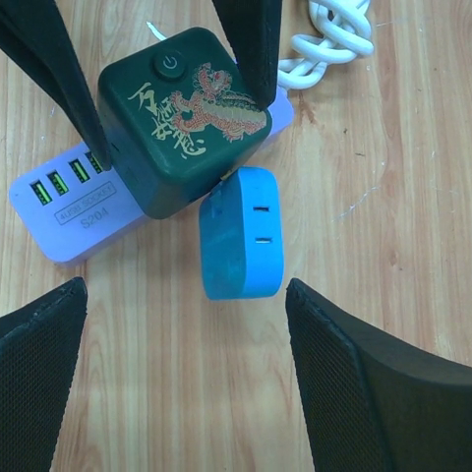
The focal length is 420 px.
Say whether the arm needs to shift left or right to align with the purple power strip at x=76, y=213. left
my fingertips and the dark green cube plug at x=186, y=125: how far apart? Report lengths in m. 0.062
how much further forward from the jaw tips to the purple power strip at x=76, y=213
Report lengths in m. 0.062
